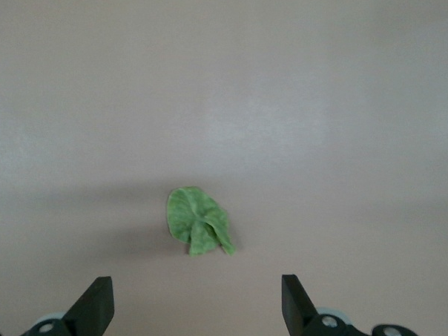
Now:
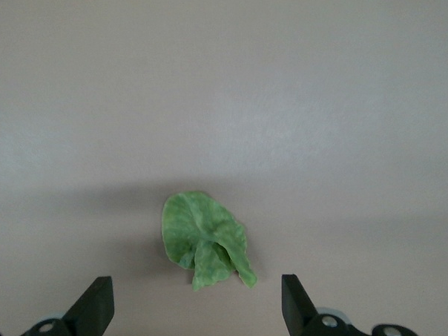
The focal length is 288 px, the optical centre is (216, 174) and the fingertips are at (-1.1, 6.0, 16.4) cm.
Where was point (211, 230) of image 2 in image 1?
[202, 214]
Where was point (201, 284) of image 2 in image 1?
[195, 252]
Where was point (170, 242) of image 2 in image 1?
[173, 223]
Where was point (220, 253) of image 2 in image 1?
[209, 230]
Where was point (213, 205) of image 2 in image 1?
[204, 196]
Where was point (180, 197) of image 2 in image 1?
[180, 191]
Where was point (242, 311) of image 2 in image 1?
[224, 272]
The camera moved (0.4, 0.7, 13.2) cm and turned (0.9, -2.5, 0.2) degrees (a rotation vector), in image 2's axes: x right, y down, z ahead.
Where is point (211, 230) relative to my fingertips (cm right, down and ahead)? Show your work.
In image 1: (202, 214)
Lens distortion: small, but there's too little parallax to triangulate reliably
Estimated depth ≈ 33.8 cm
Right of the camera = (x - centre x) * depth / focal length = (211 - 216) * 33.8 / 288 = -0.6 cm
Down from the camera = (y - centre y) * depth / focal length = (230 - 174) * 33.8 / 288 = 6.6 cm
Offset = (right, down, depth) - fingertips = (-0.6, 6.6, 33.8) - (-1.1, 6.0, 16.4) = (0.5, 0.6, 17.4) cm
Between the fingers? no
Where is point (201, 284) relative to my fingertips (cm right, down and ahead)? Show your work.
In image 1: (195, 252)
Lens distortion: small
Without the rotation = (195, 252) rotated by (-0.9, 2.5, -0.2) degrees = (208, 257)
Disparity in y = 257 - 284 = -27 px
Pixels from centre = 257 - 174 = 83 px
Depth = (focal length * move down - pixels from centre * move ahead) / disparity = (288 * 0.7 - 83 * 13.2) / (-27) = (201.6 - 1095.6) / (-27) = -894 / (-27) = 33.1 cm
Right of the camera = (x - centre x) * depth / focal length = (201 - 216) * 33.1 / 288 = -1.7 cm
Down from the camera = (y - centre y) * depth / focal length = (284 - 174) * 33.1 / 288 = 12.6 cm
Offset = (right, down, depth) - fingertips = (-1.7, 12.6, 33.1) - (-1.1, 6.0, 16.4) = (-0.6, 6.6, 16.7) cm
Between the fingers? no
